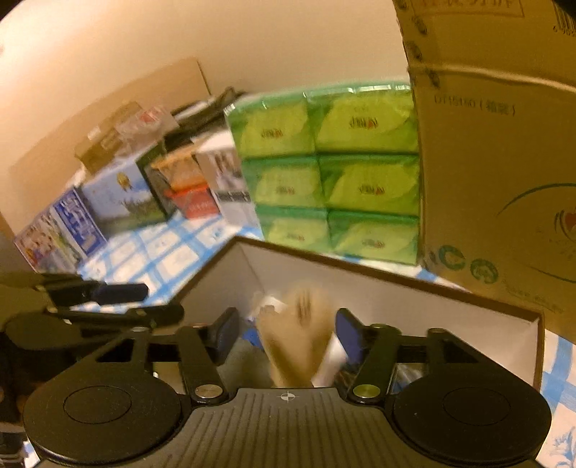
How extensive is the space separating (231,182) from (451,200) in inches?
14.78

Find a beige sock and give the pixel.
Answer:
(295, 346)

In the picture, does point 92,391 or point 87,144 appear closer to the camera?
point 92,391

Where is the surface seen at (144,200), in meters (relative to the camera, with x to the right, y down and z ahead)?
(-0.394, -0.133, 0.657)

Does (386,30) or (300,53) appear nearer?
(386,30)

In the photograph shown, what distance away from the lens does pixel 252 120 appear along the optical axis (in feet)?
1.132

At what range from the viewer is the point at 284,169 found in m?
0.374

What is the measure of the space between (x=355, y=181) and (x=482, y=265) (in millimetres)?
194

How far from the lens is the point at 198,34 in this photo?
1137 mm

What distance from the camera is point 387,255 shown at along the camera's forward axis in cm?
37.7

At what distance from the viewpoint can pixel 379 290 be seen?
238mm

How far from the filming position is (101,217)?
0.713 metres

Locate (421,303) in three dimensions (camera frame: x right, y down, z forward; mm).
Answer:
(118, 48, 215)

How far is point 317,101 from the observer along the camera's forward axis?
289mm

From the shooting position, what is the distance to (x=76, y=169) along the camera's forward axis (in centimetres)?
108.8

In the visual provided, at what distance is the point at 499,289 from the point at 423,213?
0.457ft

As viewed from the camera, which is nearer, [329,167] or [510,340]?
[510,340]

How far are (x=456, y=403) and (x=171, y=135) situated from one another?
1.261 metres
